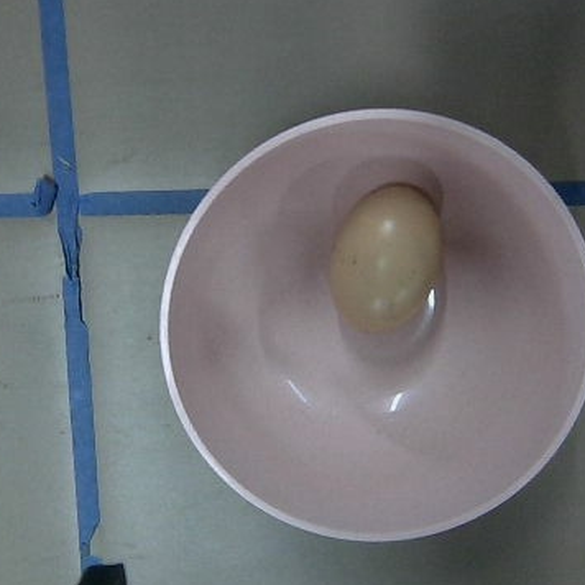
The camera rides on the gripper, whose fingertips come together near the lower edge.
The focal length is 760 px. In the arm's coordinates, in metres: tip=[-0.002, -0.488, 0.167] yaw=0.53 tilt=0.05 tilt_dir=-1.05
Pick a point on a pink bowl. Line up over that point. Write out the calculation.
Pink bowl: at (354, 436)
Where the gripper would land: (325, 385)
Error right in the image ≈ 0.011 m
Error up in the image ≈ -0.020 m
Image right, in the arm's axes = (cos(yaw), sin(yaw)) = (cos(0.53), sin(0.53)) = (0.863, 0.506)
Image up, in the arm's axes = (-sin(yaw), cos(yaw)) = (-0.506, 0.863)
Move = error right · image right + error up · image up = 0.011 · (0.863, 0.506) + (-0.020) · (-0.506, 0.863) = (0.020, -0.012) m
Goal = tip + move = (-0.002, -0.488) + (0.020, -0.012) = (0.018, -0.500) m
Length of the move = √(0.020² + (-0.012)²) = 0.023 m
Already lined up (within 0.02 m)? 0.023 ≥ 0.02, so no
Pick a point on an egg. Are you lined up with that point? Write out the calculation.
Egg: at (383, 273)
Where the gripper would land: (325, 385)
Error right in the image ≈ 0.021 m
Error up in the image ≈ 0.050 m
Image right, in the arm's axes = (cos(yaw), sin(yaw)) = (cos(0.53), sin(0.53)) = (0.863, 0.506)
Image up, in the arm's axes = (-sin(yaw), cos(yaw)) = (-0.506, 0.863)
Move = error right · image right + error up · image up = 0.021 · (0.863, 0.506) + 0.050 · (-0.506, 0.863) = (-0.007, 0.054) m
Goal = tip + move = (-0.002, -0.488) + (-0.007, 0.054) = (-0.009, -0.434) m
Length of the move = √((-0.007)² + 0.054²) = 0.054 m
Lined up (within 0.02 m)? 0.054 ≥ 0.02, so no
